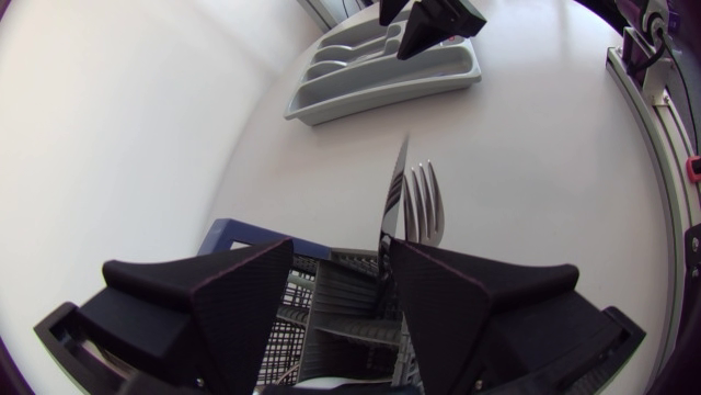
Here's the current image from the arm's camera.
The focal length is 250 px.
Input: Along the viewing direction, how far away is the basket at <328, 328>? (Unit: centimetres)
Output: 15.9 cm.
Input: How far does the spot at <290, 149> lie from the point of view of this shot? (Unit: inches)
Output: 19.7 in.
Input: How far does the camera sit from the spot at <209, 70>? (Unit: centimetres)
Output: 63.1 cm.
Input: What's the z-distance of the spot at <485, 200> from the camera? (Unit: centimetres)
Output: 24.0 cm.
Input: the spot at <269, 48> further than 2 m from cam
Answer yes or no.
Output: No.
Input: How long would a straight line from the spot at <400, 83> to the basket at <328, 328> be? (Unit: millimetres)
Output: 322 mm.
